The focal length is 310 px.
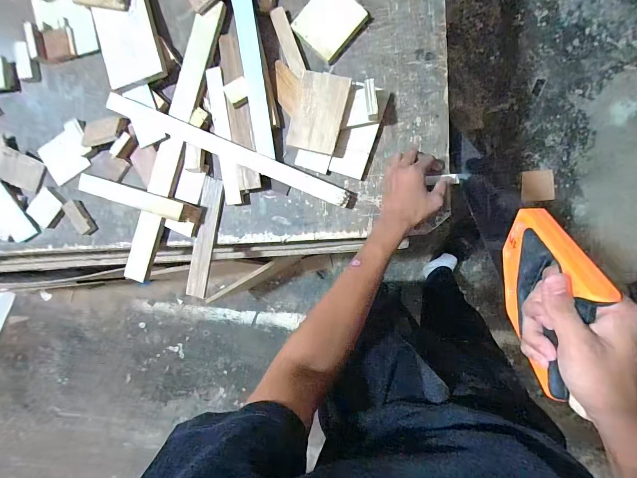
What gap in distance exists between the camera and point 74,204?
61.0 centimetres

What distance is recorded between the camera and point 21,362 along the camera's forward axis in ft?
5.628

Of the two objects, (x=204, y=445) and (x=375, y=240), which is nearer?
(x=204, y=445)

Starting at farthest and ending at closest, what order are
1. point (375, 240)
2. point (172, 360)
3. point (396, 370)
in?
point (172, 360)
point (375, 240)
point (396, 370)

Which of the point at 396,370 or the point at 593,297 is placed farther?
the point at 396,370

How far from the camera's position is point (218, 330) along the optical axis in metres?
1.546

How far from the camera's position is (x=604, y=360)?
23.2cm

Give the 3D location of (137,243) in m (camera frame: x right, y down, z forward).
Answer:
(-0.349, 0.008, 0.600)

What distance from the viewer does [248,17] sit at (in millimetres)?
506

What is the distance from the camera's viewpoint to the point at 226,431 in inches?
10.04

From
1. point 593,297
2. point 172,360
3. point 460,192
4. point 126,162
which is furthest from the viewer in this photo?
point 172,360

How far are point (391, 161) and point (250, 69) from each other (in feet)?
0.938

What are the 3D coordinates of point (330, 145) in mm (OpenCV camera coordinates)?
(19, -155, 516)

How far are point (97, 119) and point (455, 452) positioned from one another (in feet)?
2.500

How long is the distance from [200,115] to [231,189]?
0.464ft

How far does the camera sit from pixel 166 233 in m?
0.619

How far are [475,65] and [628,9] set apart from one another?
604mm

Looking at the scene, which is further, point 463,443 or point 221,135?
point 221,135

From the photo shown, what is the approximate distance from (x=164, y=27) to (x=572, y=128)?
1510mm

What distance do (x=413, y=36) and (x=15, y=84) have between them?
77.0 centimetres

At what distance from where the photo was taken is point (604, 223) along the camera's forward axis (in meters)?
1.348

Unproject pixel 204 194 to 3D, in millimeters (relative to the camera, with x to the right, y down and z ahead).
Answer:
(-214, -83, 585)

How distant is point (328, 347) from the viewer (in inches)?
14.49
